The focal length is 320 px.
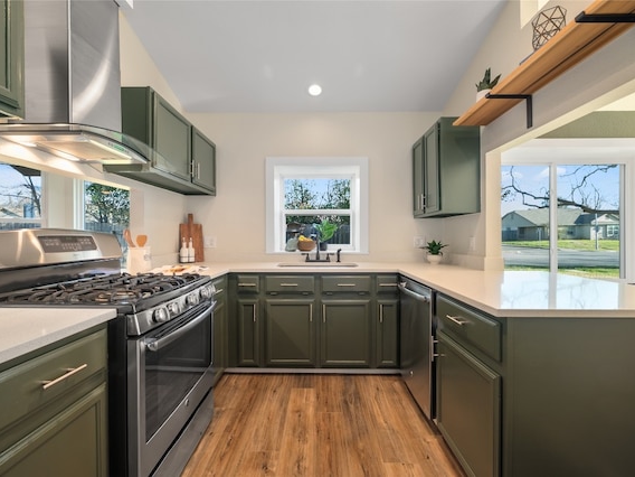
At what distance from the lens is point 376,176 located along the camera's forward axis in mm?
3481

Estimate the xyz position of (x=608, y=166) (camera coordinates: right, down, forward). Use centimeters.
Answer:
(314, -78, 352)

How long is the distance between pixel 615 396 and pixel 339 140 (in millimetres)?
2929

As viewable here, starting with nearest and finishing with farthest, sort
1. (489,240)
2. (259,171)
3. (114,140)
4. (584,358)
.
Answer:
(584,358) → (114,140) → (489,240) → (259,171)

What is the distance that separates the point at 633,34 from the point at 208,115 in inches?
130

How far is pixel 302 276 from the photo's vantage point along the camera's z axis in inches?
113

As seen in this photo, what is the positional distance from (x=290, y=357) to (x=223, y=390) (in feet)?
1.97

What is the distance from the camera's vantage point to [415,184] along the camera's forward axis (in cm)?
339

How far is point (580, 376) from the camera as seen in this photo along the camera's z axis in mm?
1230

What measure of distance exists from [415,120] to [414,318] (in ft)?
7.08

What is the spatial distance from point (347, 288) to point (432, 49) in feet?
7.04

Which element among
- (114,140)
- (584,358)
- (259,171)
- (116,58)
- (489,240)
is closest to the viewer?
(584,358)

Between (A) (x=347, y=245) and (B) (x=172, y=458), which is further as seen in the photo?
(A) (x=347, y=245)

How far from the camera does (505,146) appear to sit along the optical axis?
2343 mm

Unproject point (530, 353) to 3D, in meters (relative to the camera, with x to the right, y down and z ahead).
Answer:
(0.81, 0.44, 1.25)

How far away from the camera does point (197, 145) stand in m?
2.91

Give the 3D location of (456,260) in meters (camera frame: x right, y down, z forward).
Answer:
(1.34, 0.21, 3.13)

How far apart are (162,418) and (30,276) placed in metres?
0.91

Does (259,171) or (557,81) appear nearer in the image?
(557,81)

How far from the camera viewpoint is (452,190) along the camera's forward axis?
2.72 metres

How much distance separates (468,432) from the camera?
1526 millimetres

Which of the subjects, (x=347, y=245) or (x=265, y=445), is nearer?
(x=265, y=445)

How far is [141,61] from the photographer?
2.64 metres
